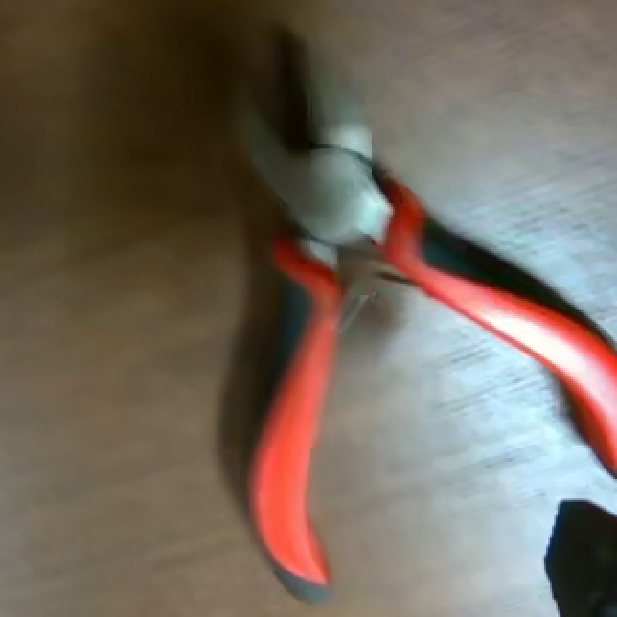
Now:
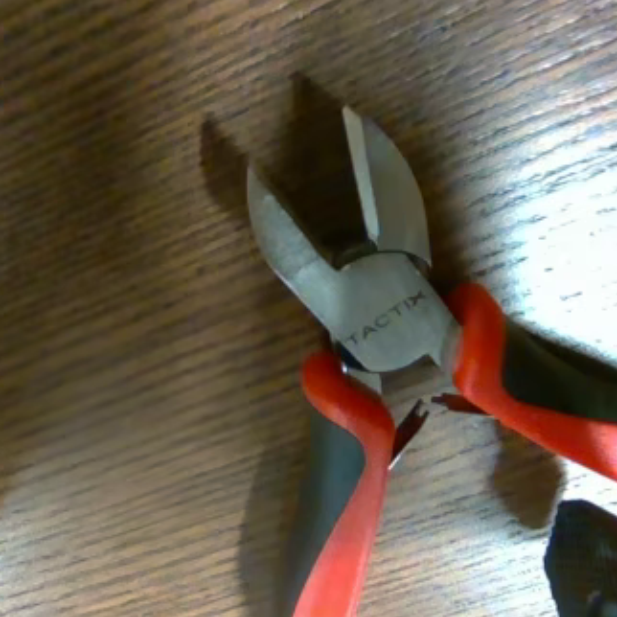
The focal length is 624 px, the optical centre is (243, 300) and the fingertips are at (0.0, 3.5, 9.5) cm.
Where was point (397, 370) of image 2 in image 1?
[343, 243]
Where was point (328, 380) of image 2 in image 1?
[289, 251]
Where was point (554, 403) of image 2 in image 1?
[461, 272]
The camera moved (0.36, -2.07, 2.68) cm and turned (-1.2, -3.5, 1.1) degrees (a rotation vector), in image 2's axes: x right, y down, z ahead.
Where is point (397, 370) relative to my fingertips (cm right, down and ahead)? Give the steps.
In image 1: (343, 243)
Lens distortion: small
Corrected for the turn = (343, 243) rotated by (1.2, 3.5, -1.1) degrees = (382, 227)
Shift in y = 227 - 370 = -143 px
Pixels from centre = 227 - 300 = -73 px
Depth = (focal length · move down - pixels from centre · move ahead) / shift = (624 · (-2.07) - (-73) · 2.68) / (-143) = (-1291.68 - (-195.64)) / (-143) = -1096.04 / (-143) = 7.7 cm
Right of the camera = (x - centre x) · depth / focal length = (397 - 243) · 7.7 / 624 = 1.9 cm
Down from the camera = (y - centre y) · depth / focal length = (370 - 300) · 7.7 / 624 = 0.9 cm
From the fingertips = (right, down, depth) - fingertips = (1.9, 0.9, 7.7) - (0.0, 3.5, 9.5) = (1.9, -2.6, -1.8) cm
Between the fingers? no
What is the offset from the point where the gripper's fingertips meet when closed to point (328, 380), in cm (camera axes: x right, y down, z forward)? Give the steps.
In image 1: (289, 251)
Lens distortion: small
Corrected for the turn = (289, 251) rotated by (1.2, 3.5, -1.1) degrees = (327, 236)
Shift in y = 236 - 380 = -144 px
Pixels from centre = 236 - 300 = -64 px
Depth = (focal length · move down - pixels from centre · move ahead) / shift = (624 · (-2.07) - (-64) · 2.68) / (-144) = (-1291.68 - (-171.52)) / (-144) = -1120.16 / (-144) = 7.8 cm
Right of the camera = (x - centre x) · depth / focal length = (328 - 243) · 7.8 / 624 = 1.1 cm
Down from the camera = (y - centre y) · depth / focal length = (380 - 300) · 7.8 / 624 = 1.0 cm
From the fingertips = (right, down, depth) - fingertips = (1.1, 1.0, 7.8) - (0.0, 3.5, 9.5) = (1.1, -2.5, -1.7) cm
Between the fingers? no
